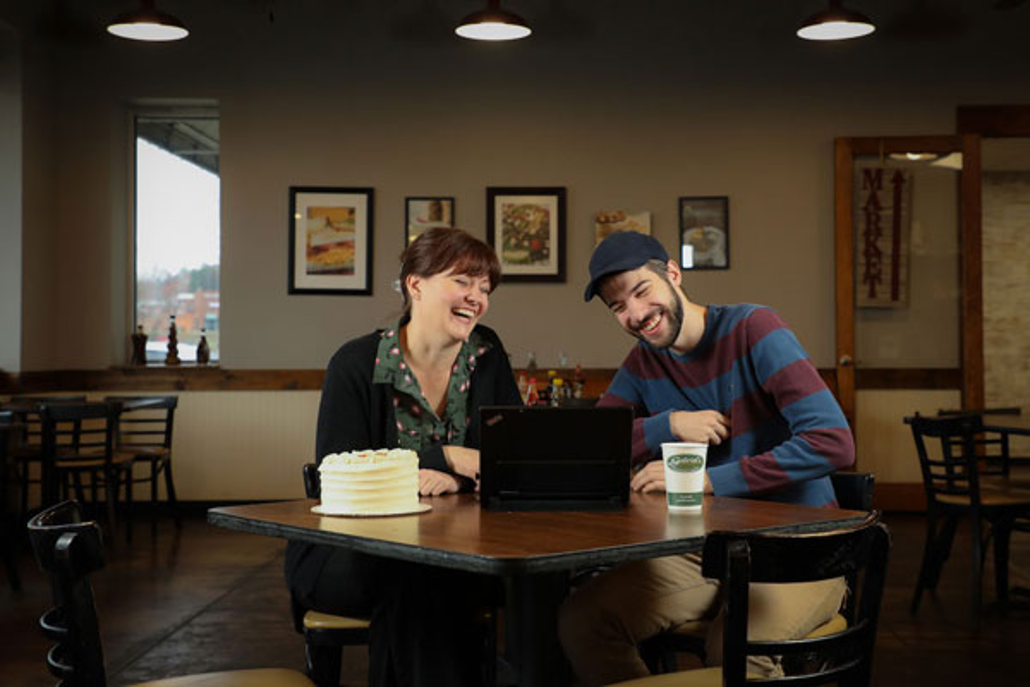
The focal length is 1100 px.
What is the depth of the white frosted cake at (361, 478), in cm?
203.3
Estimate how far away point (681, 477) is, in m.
2.082
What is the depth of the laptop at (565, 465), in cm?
211.7
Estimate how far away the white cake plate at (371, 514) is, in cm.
203.7
